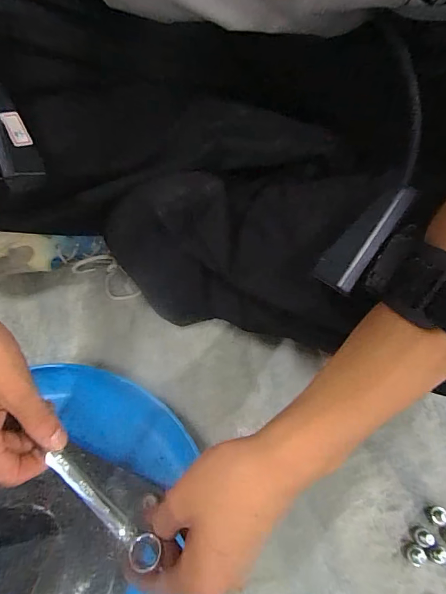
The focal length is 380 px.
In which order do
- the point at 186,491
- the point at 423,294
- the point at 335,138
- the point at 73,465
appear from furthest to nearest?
the point at 335,138 → the point at 73,465 → the point at 186,491 → the point at 423,294

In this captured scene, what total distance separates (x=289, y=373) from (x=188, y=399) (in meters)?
0.101

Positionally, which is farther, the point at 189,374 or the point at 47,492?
the point at 189,374

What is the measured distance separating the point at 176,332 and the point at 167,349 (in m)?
0.020

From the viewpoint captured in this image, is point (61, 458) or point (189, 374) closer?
point (61, 458)

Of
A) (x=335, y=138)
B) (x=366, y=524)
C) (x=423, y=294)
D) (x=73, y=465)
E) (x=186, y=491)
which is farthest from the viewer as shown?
(x=366, y=524)

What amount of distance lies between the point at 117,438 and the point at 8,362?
0.149 m

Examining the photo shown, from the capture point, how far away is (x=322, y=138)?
29.5 centimetres

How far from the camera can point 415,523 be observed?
317 mm

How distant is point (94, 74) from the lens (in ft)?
1.077

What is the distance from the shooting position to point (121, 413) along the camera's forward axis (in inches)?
13.60

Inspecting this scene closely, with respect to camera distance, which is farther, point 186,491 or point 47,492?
point 47,492

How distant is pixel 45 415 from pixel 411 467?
0.302 meters

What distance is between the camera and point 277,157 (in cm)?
31.4

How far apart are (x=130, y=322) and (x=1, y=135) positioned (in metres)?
0.203

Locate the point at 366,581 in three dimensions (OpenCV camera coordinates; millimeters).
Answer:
(113, 224, 300)

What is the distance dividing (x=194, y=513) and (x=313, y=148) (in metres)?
0.265

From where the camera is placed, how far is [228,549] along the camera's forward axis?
0.661 feet

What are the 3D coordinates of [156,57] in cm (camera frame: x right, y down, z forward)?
(-5.7, -20.3, 32.7)

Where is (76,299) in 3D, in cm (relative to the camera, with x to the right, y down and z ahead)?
(-15.9, 0.3, 41.0)

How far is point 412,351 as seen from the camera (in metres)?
0.186

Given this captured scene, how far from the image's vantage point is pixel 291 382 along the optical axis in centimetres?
37.0

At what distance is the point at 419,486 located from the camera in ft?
1.075
